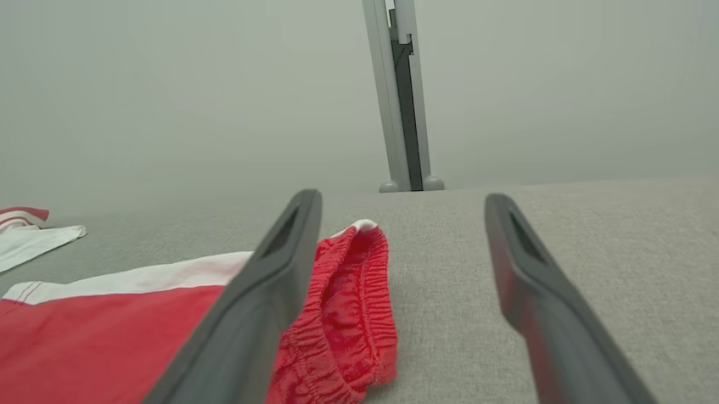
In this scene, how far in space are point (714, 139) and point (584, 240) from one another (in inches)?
20.87

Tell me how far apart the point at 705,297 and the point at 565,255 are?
9.1cm

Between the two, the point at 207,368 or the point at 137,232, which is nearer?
the point at 207,368

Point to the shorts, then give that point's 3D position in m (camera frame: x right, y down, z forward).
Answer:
(79, 356), at (-0.173, 0.096, 0.278)

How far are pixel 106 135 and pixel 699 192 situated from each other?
97.3cm

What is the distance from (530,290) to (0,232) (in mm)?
589

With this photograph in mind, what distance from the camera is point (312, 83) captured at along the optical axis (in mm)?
727

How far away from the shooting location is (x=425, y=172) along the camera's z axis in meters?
0.771

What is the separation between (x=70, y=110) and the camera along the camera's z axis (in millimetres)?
856

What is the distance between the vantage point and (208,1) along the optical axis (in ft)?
2.293

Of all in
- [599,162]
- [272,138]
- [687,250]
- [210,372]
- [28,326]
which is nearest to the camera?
[210,372]

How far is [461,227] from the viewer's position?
0.366 metres

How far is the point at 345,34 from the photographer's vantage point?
67.7cm

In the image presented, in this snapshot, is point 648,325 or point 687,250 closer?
point 648,325

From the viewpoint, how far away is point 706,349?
0.210 m

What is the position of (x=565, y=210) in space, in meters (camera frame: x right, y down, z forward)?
(0.190, 0.008, 0.366)

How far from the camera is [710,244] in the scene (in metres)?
0.283

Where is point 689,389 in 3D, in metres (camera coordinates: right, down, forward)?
(0.167, 0.096, 0.194)
